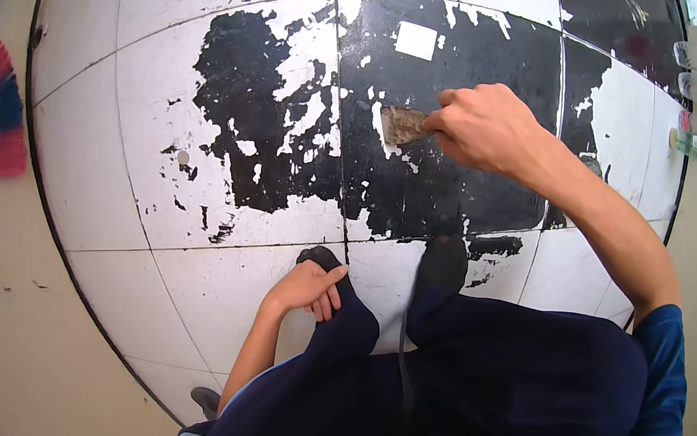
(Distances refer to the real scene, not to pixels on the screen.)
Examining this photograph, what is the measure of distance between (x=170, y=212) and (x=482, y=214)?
56.5 cm

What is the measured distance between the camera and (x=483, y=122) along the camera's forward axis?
0.208 meters

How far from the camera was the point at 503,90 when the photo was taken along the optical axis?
21.0cm

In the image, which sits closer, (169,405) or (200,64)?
(200,64)

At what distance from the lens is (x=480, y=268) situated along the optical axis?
52.0 cm

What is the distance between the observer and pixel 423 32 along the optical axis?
0.340 metres

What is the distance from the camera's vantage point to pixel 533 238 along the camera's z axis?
495mm

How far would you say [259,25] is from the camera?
32.6 cm

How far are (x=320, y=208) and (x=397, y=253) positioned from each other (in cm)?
15.5

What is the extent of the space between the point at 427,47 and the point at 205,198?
0.424m

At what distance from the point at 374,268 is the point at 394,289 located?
2.56 inches

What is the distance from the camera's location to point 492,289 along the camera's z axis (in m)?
0.544

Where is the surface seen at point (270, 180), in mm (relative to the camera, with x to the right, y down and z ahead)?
(-121, -59, 428)

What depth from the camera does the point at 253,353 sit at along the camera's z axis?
0.343 m

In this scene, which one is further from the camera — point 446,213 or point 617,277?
point 446,213

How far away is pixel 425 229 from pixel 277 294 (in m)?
0.265

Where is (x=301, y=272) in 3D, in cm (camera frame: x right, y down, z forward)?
(-7.1, 8.3, 42.0)

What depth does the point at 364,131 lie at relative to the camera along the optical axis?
1.321 feet

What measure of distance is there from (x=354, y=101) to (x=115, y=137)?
0.445 m

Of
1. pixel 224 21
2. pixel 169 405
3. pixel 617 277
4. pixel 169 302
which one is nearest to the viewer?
pixel 617 277

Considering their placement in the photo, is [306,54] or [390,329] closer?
[306,54]

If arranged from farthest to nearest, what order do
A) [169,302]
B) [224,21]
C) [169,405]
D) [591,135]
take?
[169,405] → [169,302] → [591,135] → [224,21]

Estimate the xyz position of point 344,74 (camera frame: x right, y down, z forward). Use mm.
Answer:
(-7, -204, 366)
